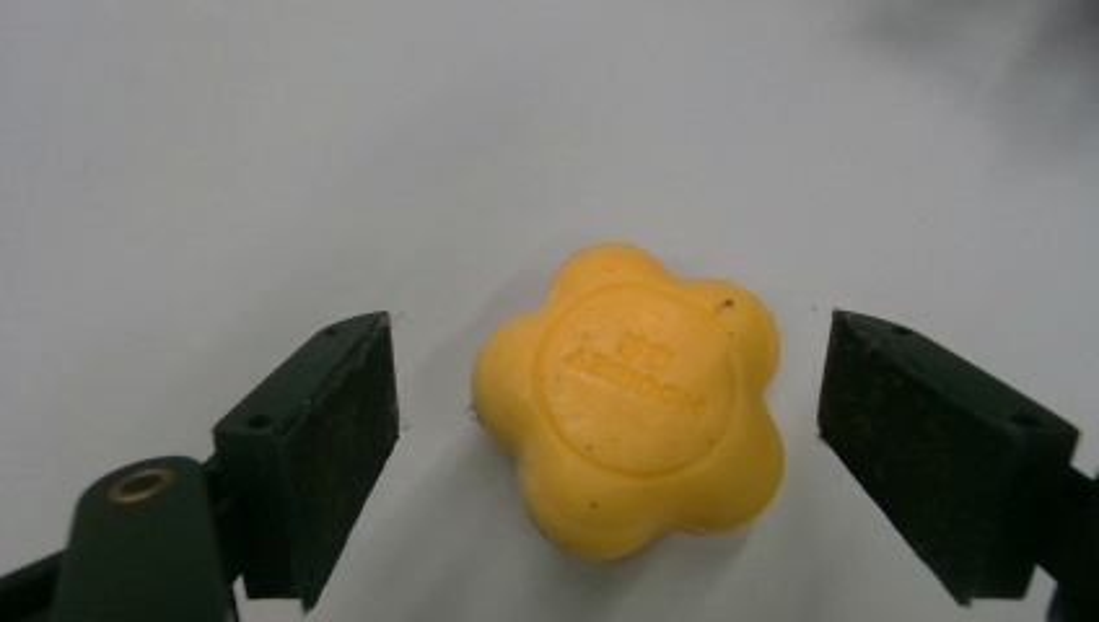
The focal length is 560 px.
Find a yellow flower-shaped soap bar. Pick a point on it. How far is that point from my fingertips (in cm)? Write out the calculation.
Where the fingertips would meet: pixel (597, 348), depth ≈ 11.4 cm
Yellow flower-shaped soap bar: pixel (620, 379), depth ≈ 10.9 cm
Ahead = object depth − fingertip depth = 10.9 − 11.4 = -0.5 cm
Right of the fingertips ≈ 0.4 cm
Down from the fingertips ≈ 0.6 cm
Distance = √(ahead² + right² + down²) = √((-0.5)² + 0.4² + 0.6²) = 0.9 cm
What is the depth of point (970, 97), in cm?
18.0
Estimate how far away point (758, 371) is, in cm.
11.4
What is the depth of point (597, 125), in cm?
17.8
